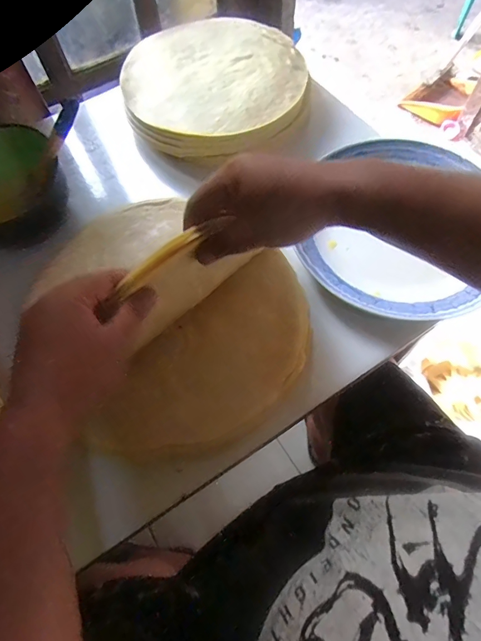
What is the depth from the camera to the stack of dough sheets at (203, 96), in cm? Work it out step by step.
Edge pixels: (120, 86), (308, 86)
Physical span parallel to the image plane ≈ 27.9 cm
Span in pixels = 308 − 120 = 188 px
Focal length ≈ 400 px
Distance from the camera = focal length × physical span ÷ span in pixels = 400 × 27.9 ÷ 188 = 59.4 cm
